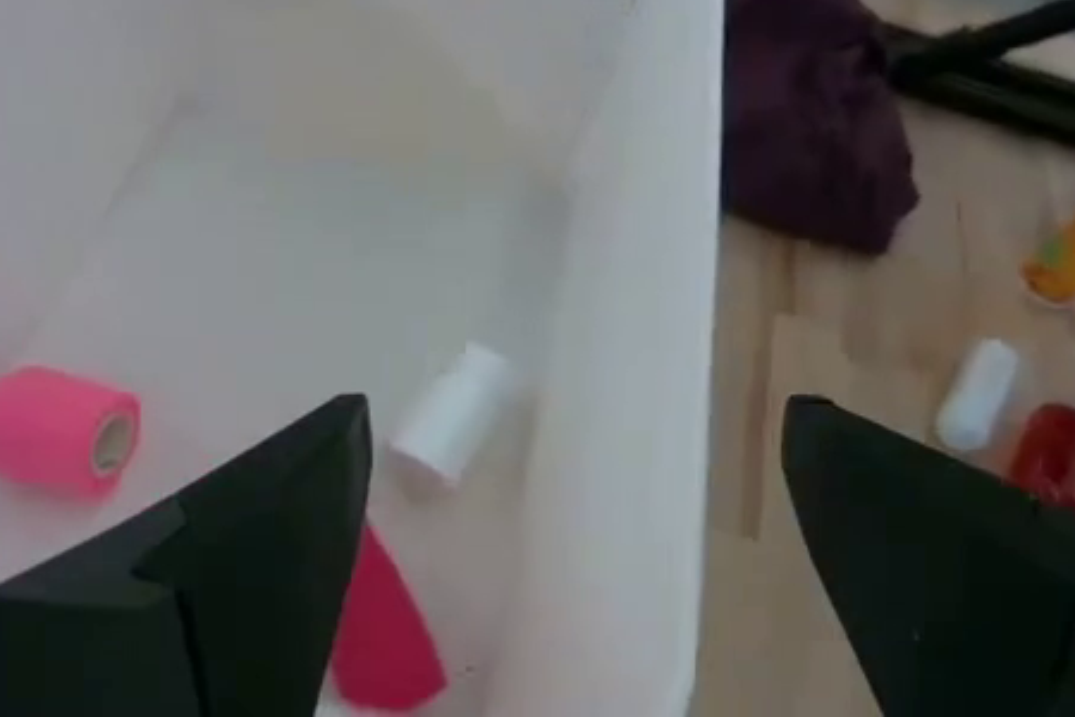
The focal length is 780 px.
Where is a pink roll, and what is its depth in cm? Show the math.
Pixel: (56, 421)
Opposite edges: (40, 486), (68, 374)
Span in pixels = √((68 - 40)² + (486 - 374)²) = 115 px
Actual span ≈ 4.9 cm
Depth = focal length · actual span / span in pixels = 780 · 4.9 / 115 = 33.2 cm
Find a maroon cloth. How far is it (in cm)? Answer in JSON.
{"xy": [815, 142], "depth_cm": 52.2}
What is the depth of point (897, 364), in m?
0.49
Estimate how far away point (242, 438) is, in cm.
38.4
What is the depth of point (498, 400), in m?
0.41
